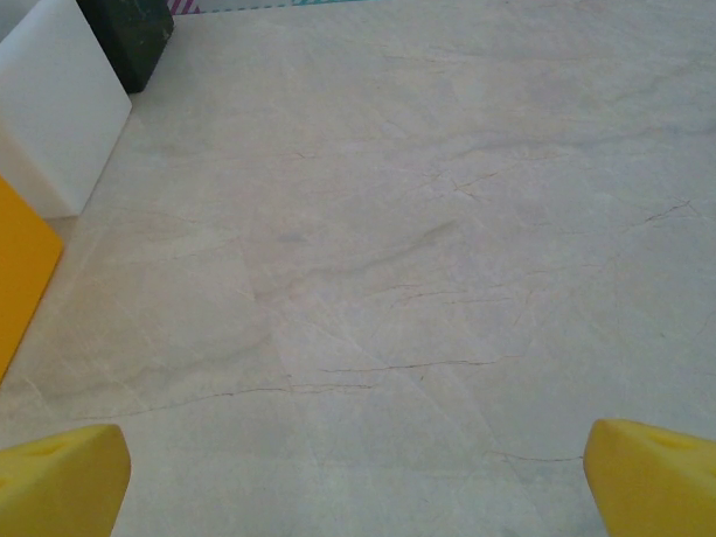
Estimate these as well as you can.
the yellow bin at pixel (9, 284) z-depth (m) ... 0.187
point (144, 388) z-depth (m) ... 0.173
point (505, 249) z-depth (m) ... 0.196
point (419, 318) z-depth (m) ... 0.180
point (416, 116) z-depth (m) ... 0.261
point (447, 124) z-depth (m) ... 0.253
